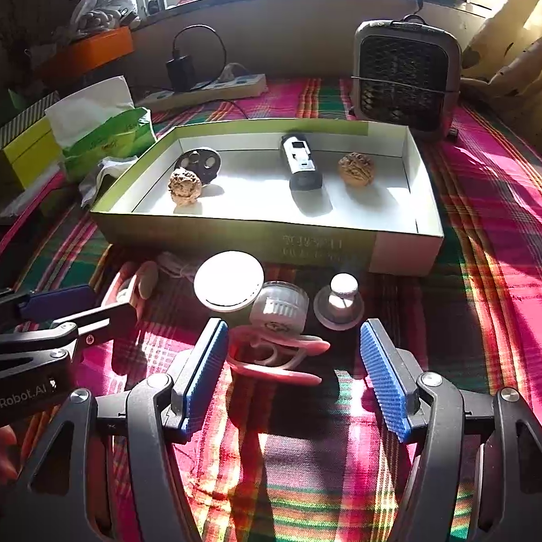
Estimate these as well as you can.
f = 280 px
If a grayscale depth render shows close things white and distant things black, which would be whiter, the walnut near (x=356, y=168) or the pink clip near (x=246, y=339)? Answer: The pink clip.
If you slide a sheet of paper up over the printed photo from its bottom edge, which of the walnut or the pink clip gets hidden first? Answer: The pink clip.
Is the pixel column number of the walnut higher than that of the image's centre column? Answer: Yes.
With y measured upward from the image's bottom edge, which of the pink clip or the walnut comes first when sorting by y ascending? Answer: The pink clip.
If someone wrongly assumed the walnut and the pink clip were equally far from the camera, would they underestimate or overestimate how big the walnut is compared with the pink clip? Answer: Underestimate.
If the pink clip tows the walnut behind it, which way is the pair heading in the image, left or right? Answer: Left.
